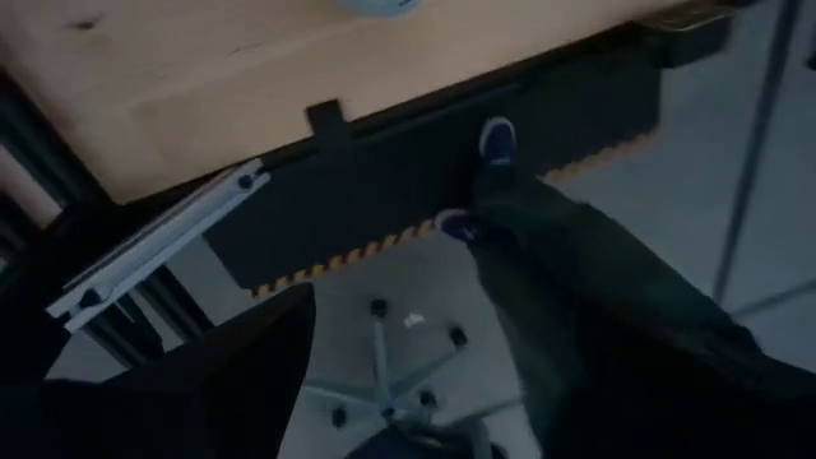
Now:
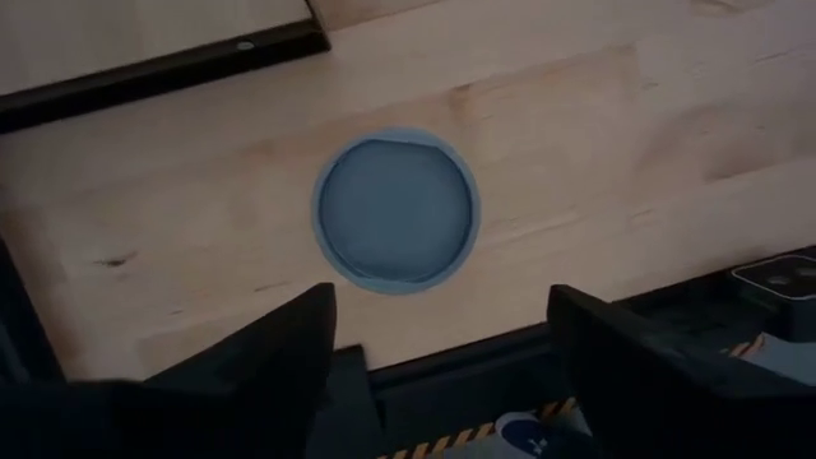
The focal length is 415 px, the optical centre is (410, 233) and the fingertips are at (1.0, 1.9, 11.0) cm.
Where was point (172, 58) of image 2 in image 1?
out of view
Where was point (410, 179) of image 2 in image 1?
out of view
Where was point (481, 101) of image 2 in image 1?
out of view
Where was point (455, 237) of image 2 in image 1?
out of view
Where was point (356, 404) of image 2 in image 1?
[338, 149]
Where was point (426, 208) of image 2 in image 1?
out of view
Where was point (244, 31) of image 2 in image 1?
out of view
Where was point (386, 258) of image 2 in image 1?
out of view
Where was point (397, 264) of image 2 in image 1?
out of view
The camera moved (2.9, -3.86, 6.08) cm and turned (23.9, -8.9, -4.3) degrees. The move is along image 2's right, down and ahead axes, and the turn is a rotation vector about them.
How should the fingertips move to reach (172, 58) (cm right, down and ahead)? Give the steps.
In image 1: out of view, so can't triangulate
Estimated depth ~ 18.6 cm
Right of the camera ~ -10.8 cm
Down from the camera ~ -8.0 cm
From the fingertips = (right, down, depth) - fingertips = (-10.8, -8.0, 18.6) - (1.0, 1.9, 11.0) = (-11.8, -9.9, 7.6) cm
If I closed now, would that point be between the fingertips? no
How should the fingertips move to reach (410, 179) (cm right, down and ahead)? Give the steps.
In image 1: out of view, so can't triangulate
Estimated depth ~ 16.4 cm
Right of the camera = (x - centre x) * depth / focal length = (410 - 410) * 16.4 / 415 = 0.0 cm
Down from the camera = (y - centre y) * depth / focal length = (179 - 233) * 16.4 / 415 = -2.1 cm
From the fingertips = (right, down, depth) - fingertips = (0.0, -2.1, 16.4) - (1.0, 1.9, 11.0) = (-1.0, -4.0, 5.4) cm
If I closed now, would that point be between the fingertips? no
